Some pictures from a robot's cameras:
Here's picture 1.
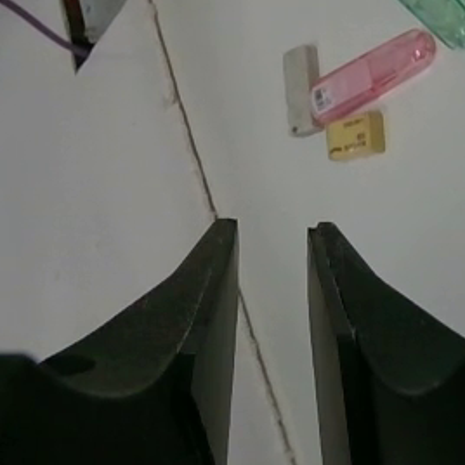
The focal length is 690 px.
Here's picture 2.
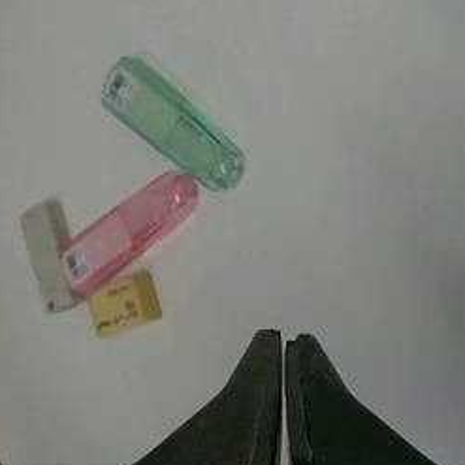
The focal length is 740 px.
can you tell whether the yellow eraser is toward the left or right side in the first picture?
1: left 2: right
2

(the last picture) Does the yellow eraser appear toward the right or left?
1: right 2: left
2

